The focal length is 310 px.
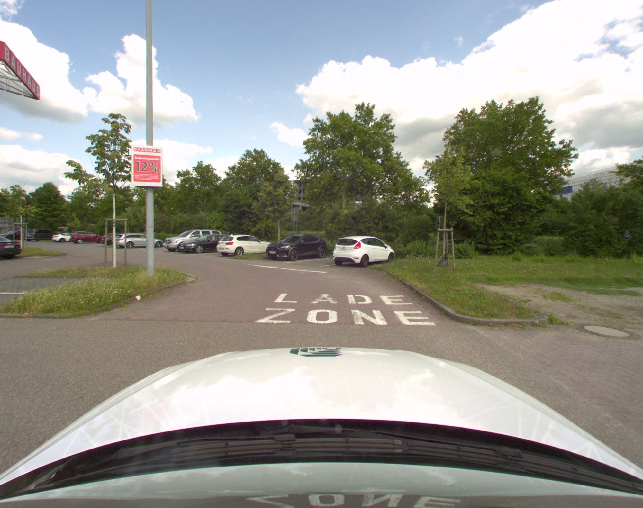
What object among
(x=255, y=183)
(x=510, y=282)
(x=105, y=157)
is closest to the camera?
(x=510, y=282)

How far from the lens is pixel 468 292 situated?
726 cm

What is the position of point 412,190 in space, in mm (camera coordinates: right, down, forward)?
(13611, -9661, 47268)

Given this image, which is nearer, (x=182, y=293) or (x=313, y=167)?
(x=182, y=293)

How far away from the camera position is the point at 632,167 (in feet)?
114

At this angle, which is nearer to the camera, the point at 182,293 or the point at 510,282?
the point at 182,293

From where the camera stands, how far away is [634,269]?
36.8 feet

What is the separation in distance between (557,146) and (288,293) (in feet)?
90.8

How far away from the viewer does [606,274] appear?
9.89m

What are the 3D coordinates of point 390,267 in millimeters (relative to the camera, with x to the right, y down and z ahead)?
(2739, 504, 12746)

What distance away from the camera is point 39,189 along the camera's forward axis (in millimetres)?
52814

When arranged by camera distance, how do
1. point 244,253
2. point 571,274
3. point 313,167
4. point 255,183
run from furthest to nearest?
point 255,183 → point 313,167 → point 244,253 → point 571,274

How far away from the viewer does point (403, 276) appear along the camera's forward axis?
10.2m

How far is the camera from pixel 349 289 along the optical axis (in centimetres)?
861

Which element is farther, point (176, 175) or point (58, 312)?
point (176, 175)

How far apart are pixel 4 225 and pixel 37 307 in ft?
264

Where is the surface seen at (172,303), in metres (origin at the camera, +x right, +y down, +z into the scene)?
(-3.27, 1.05, 6.78)

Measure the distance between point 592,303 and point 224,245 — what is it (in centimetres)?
1818

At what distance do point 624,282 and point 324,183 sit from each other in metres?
25.6

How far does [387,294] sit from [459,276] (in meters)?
2.83

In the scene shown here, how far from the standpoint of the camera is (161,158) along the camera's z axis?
907 cm

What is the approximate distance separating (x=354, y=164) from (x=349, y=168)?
6.99 meters

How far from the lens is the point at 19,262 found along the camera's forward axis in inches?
629
